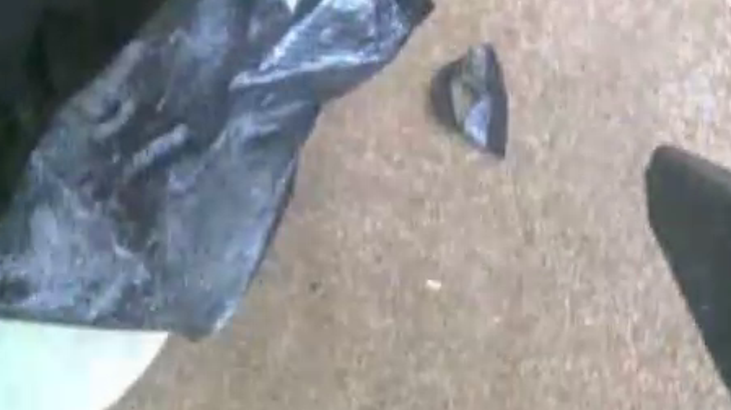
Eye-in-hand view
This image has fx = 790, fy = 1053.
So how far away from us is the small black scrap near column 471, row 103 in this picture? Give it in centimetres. About 41.9 centimetres
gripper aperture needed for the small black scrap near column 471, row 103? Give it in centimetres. About 3.9 centimetres
